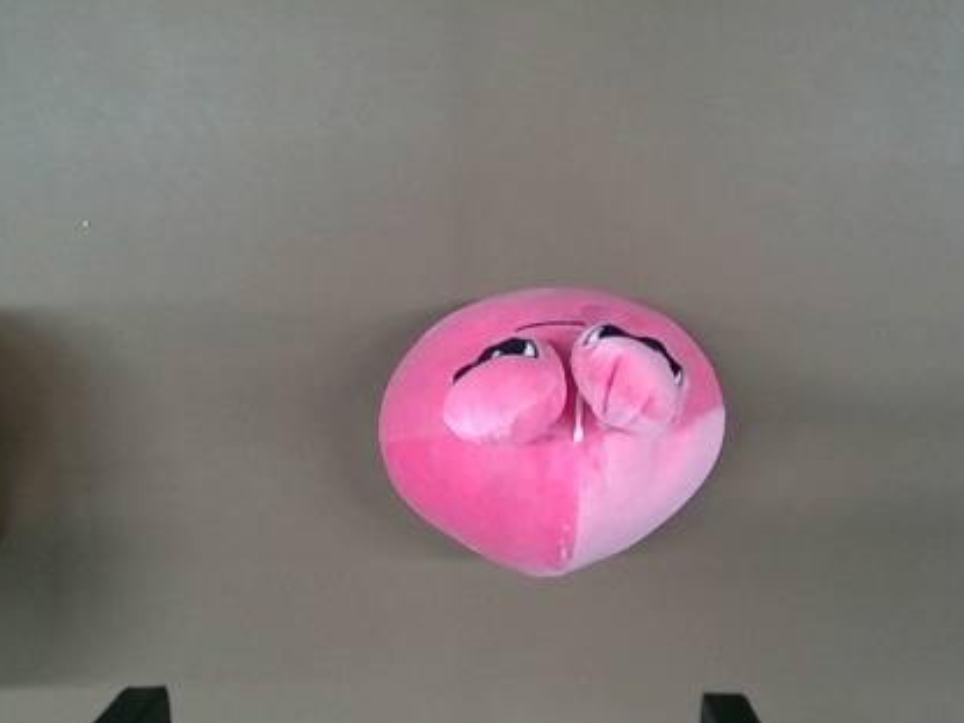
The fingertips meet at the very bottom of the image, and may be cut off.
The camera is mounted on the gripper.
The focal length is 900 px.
vertical offset, wrist-cam image, gripper line to the toy @ (551, 428)
Roughly is fine. Reply in plain English.
Answer:
0.01 metres up relative to the gripper axis.
Find the depth of the toy @ (551, 428). Roughly is fine. Reply in plain English.
Answer:
0.42 metres.
Please report the left/right offset of the toy @ (551, 428) from the gripper. Roughly is fine. Reply in plain English.
Answer:
Close to 0.03 metres right.
